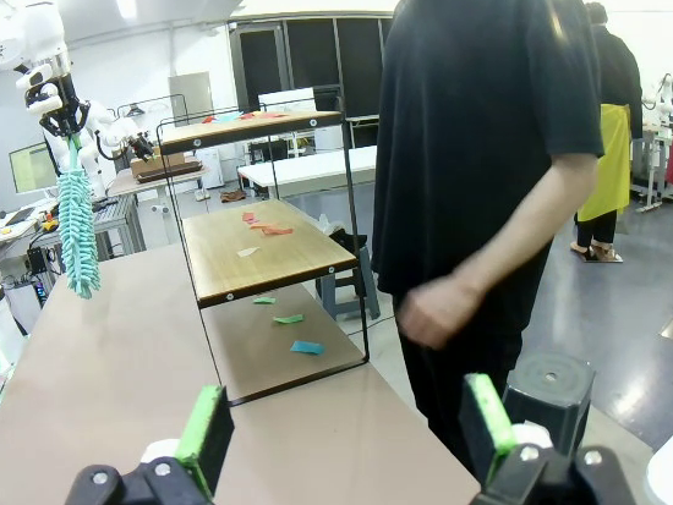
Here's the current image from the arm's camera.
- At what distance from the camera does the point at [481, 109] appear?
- Roughly 0.56 meters.
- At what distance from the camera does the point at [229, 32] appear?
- Roughly 5.96 meters.
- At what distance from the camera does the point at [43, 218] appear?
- Roughly 2.30 meters.
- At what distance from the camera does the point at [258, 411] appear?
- Roughly 0.53 meters.
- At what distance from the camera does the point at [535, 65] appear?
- Roughly 0.49 meters.
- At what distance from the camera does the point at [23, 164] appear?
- Roughly 2.72 meters.
